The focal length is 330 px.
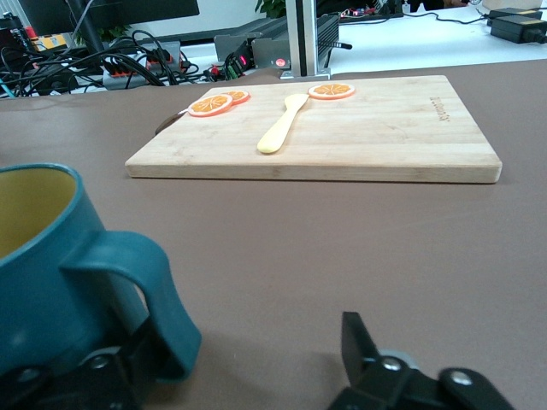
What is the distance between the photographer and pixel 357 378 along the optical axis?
0.121 meters

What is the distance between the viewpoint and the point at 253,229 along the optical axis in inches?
9.60

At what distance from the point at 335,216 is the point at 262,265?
68 mm

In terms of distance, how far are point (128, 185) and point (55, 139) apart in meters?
0.221

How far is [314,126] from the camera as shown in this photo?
0.340 meters

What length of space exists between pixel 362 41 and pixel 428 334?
0.781 meters

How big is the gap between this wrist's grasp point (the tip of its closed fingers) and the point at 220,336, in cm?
2.2

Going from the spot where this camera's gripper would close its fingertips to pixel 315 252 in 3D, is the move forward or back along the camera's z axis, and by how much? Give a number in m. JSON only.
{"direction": "forward", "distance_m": 0.053}

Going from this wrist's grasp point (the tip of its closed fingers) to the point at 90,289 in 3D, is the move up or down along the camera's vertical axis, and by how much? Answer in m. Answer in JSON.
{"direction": "up", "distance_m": 0.034}

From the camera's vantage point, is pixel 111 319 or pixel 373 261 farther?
pixel 373 261

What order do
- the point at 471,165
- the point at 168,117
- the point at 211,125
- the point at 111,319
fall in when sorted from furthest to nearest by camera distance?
the point at 168,117 → the point at 211,125 → the point at 471,165 → the point at 111,319

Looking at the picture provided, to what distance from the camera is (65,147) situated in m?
0.425

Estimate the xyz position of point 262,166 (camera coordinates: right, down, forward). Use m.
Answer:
(-0.012, -0.037, 0.290)

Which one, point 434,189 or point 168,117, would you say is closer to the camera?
point 434,189

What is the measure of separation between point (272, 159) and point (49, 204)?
0.590 feet

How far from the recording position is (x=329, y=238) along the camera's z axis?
22.6 cm

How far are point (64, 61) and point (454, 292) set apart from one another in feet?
3.121

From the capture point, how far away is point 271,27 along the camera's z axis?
2.367 ft

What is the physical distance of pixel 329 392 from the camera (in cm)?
14.5

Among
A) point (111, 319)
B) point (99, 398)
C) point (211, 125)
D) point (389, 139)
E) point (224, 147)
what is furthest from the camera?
point (211, 125)

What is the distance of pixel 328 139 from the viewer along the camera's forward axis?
312mm

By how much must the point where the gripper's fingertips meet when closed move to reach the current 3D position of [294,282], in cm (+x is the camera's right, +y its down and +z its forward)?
(2.1, -1.8, 3.4)

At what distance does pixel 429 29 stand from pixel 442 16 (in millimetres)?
182

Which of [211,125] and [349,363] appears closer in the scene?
[349,363]

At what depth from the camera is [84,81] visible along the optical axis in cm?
76.7

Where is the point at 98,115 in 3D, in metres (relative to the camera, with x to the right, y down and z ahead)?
(-0.279, -0.147, 0.519)

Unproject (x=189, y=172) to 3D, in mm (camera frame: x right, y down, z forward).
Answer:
(-81, -34, 311)
